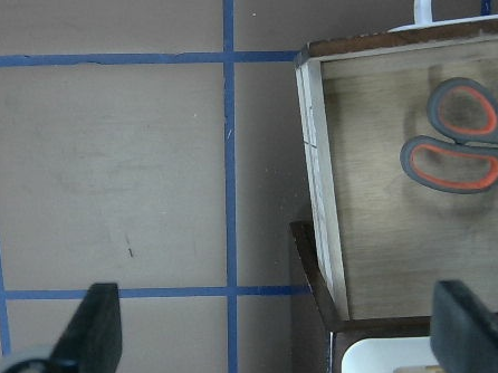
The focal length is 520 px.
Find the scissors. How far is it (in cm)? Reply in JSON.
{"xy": [496, 130], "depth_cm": 38.2}
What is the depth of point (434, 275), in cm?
39.7
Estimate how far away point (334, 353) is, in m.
0.322
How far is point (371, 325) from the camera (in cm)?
32.6
